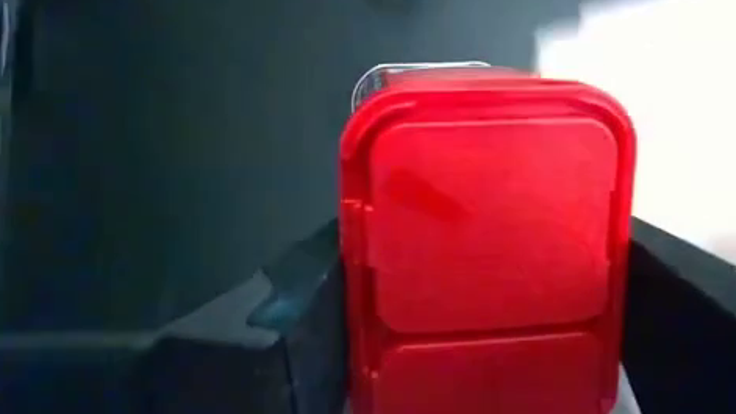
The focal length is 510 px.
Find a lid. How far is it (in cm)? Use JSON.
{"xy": [486, 100], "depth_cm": 7.6}
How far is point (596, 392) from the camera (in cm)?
8.5
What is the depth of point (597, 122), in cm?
7.8
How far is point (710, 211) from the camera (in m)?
0.223
